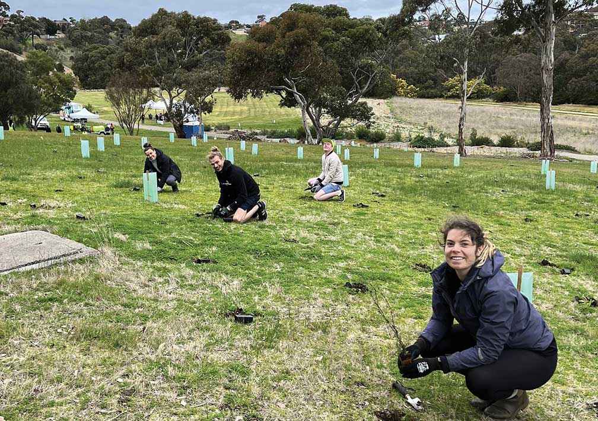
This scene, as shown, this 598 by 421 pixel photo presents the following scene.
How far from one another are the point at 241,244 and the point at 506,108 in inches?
2883

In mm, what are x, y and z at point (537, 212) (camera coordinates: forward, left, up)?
(11336, -5264, -46)

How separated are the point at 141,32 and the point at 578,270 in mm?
48756

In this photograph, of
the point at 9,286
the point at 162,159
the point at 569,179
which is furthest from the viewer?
the point at 569,179

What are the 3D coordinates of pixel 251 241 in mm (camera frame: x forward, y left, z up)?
(7582, 695, -450)

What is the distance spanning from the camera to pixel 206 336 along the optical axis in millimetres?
4512

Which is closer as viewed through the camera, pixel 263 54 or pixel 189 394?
pixel 189 394

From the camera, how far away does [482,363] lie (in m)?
3.58

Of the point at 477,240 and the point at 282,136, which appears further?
the point at 282,136

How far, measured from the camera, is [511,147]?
41.8 meters

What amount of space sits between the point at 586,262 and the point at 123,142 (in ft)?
71.5

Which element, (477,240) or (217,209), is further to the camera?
(217,209)

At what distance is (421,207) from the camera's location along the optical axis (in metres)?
11.5

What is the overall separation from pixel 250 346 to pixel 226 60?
38.2 meters

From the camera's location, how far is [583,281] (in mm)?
6680

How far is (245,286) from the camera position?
576cm

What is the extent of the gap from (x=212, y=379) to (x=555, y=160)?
2995 cm

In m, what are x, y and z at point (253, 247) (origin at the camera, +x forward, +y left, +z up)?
(7.25, 0.64, -0.52)

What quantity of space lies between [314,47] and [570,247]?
30.2 m

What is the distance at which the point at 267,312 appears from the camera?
5.12m

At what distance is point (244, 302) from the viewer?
5312mm

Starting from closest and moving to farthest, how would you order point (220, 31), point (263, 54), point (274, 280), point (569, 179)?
1. point (274, 280)
2. point (569, 179)
3. point (263, 54)
4. point (220, 31)

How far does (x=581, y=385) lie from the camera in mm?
4137
